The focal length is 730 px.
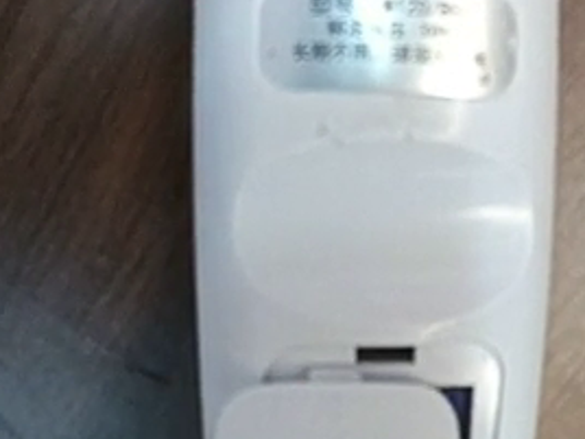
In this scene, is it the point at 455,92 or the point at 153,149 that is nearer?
the point at 455,92

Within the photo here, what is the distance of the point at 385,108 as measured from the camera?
7.6 cm

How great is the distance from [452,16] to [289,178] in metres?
0.024

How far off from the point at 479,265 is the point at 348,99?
0.023 meters

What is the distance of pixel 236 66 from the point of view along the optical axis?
7.9cm

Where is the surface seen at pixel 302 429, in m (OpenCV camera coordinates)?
(0.001, 0.022, 0.075)

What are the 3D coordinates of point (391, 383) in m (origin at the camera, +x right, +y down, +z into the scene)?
(0.011, 0.017, 0.077)

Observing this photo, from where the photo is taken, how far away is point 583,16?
0.096m

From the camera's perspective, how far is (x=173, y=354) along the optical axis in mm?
103

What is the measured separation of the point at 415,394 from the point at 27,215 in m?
0.059

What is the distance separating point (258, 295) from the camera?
3.22 inches

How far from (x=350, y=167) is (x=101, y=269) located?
42mm

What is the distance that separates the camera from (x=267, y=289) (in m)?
0.081

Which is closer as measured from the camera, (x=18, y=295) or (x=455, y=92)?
(x=455, y=92)

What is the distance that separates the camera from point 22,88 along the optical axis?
97 millimetres

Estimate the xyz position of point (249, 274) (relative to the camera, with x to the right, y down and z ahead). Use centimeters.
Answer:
(-0.5, 0.6, 8.2)

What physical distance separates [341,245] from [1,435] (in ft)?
0.211

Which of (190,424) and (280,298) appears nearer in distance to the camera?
(280,298)

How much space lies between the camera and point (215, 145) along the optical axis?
0.083 meters

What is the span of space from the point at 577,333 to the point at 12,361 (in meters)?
0.084

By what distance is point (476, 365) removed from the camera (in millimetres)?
81
